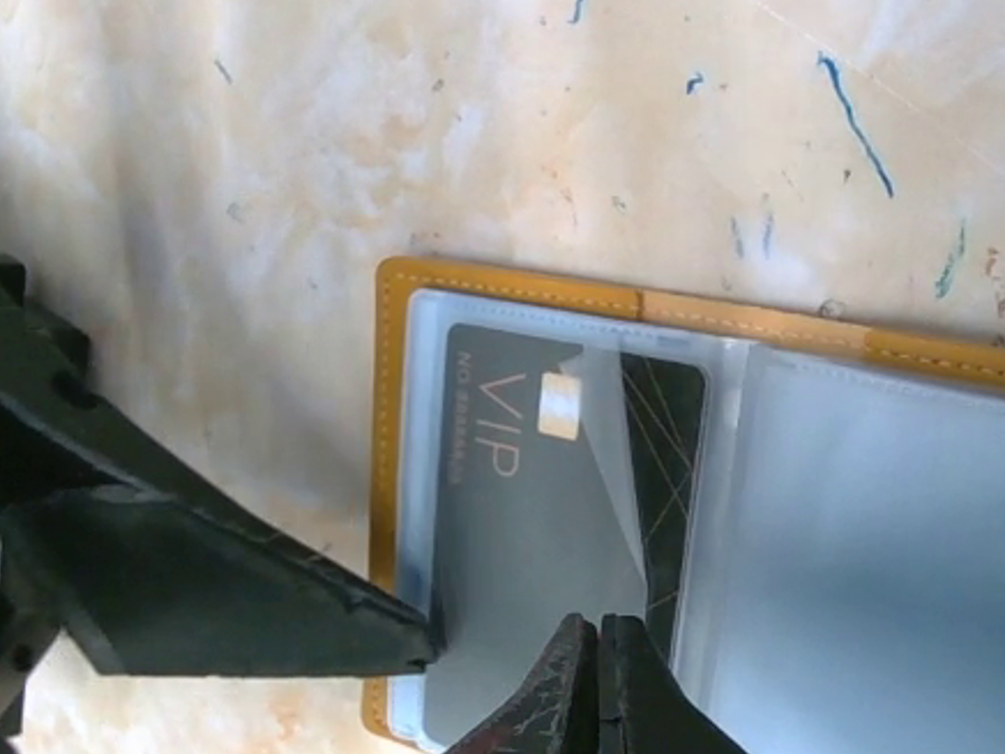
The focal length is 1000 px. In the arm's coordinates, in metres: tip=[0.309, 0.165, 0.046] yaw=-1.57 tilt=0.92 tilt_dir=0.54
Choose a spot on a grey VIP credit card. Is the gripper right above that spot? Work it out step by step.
Grey VIP credit card: pixel (572, 420)
Spot straight below the gripper: (685, 606)
Error right in the picture ≈ -0.022 m
Error up in the picture ≈ 0.031 m
Picture right, in the arm's axes = (cos(yaw), sin(yaw)) = (cos(-1.57), sin(-1.57)) = (0.001, -1.000)
Picture up, in the arm's axes = (-sin(yaw), cos(yaw)) = (1.000, 0.001)
Move = error right × picture right + error up × picture up = -0.022 × (0.001, -1.000) + 0.031 × (1.000, 0.001) = (0.031, 0.022) m
New position = tip + move = (0.309, 0.165) + (0.031, 0.022) = (0.340, 0.187) m
Length of the move = √(0.031² + 0.022²) = 0.038 m
Lined up (within 0.02 m)? 0.038 ≥ 0.02, so no
